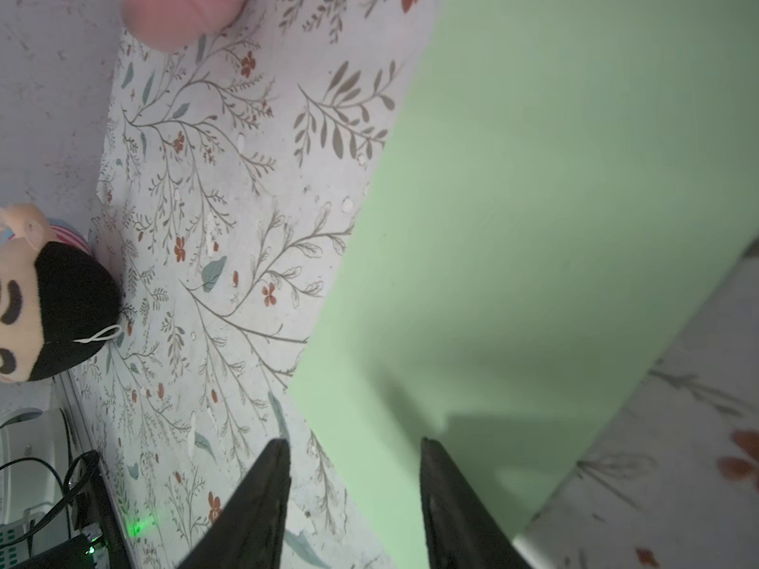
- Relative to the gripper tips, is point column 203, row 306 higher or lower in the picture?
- In the picture, point column 203, row 306 appears higher than the gripper tips.
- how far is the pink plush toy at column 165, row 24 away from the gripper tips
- The pink plush toy at column 165, row 24 is 0.212 metres away.
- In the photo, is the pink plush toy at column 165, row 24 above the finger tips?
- Yes.
